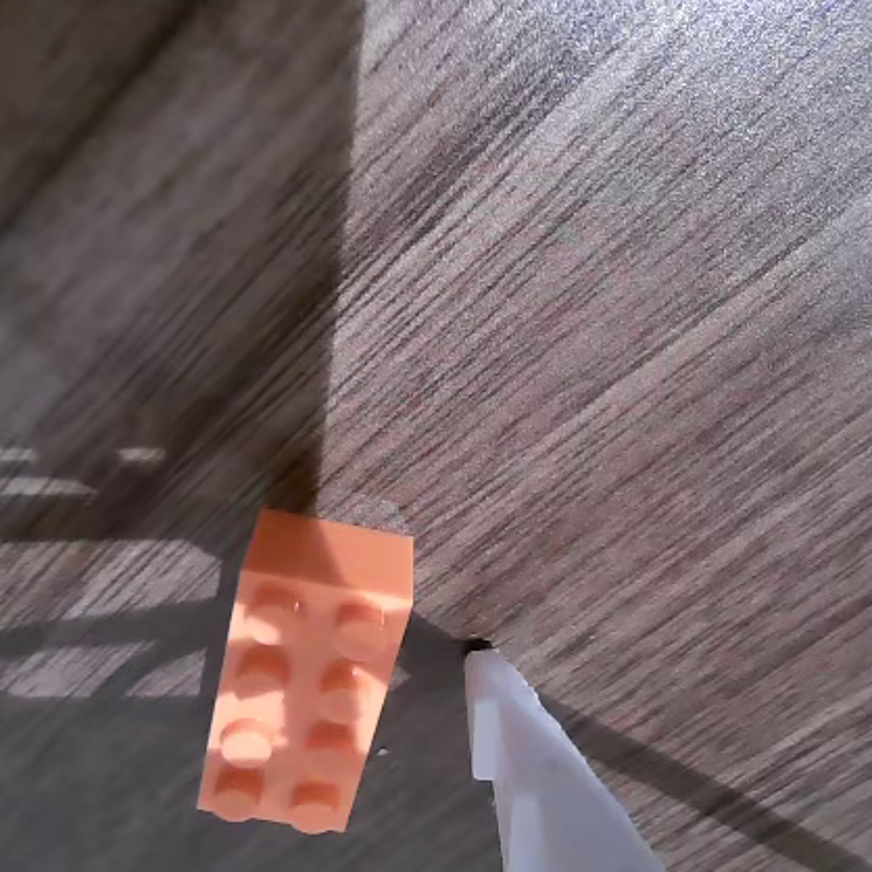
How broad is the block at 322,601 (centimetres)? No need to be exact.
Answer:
Something like 2cm.
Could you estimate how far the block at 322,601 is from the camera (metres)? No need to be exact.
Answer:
That's 0.08m.
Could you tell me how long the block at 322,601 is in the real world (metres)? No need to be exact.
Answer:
I'd put the block at 322,601 at 0.04m.
